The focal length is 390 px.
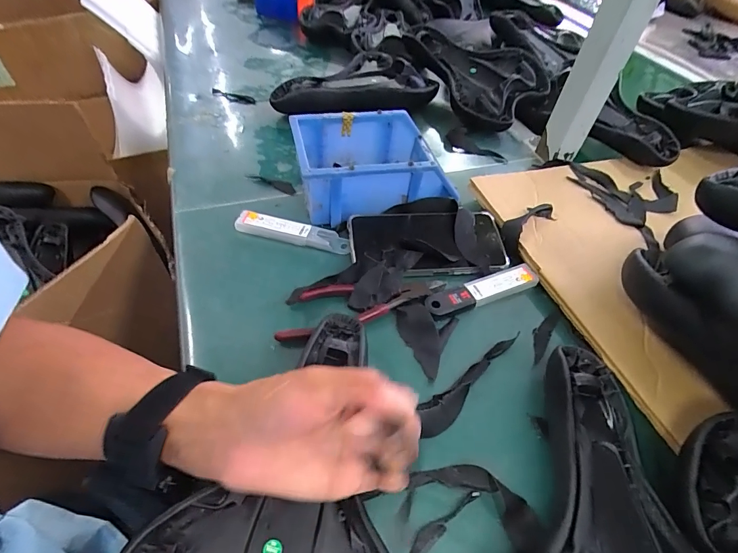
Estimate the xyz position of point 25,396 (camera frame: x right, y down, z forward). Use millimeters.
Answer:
(-210, 74, 240)

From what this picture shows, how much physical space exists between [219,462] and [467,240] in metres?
0.32

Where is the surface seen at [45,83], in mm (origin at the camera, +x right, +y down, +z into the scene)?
(-746, -444, 918)

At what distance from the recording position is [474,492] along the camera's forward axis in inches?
10.89

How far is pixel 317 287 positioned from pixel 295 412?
182 millimetres

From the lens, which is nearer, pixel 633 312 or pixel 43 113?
pixel 633 312

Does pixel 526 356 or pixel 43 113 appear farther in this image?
pixel 43 113

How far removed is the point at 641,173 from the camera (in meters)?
0.55

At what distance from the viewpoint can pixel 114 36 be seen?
0.92m

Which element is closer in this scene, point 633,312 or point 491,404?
point 491,404

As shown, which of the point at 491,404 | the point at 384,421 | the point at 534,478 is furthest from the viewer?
the point at 491,404

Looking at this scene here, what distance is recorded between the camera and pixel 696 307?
0.30 m

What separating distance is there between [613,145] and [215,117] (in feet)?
1.95

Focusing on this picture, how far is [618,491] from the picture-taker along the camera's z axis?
10.01 inches

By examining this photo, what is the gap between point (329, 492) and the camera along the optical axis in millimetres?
226

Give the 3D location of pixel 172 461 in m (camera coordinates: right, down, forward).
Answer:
(-0.114, 0.108, 0.226)

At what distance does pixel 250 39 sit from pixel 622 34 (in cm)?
69.4

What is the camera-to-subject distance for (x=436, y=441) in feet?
0.99

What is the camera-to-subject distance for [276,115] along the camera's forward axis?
2.000 feet

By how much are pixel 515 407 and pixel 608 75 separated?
415 mm

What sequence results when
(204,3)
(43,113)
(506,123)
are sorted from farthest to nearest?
(204,3), (43,113), (506,123)

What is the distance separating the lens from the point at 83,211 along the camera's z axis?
0.78 m

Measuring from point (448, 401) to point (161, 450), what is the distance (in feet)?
0.68
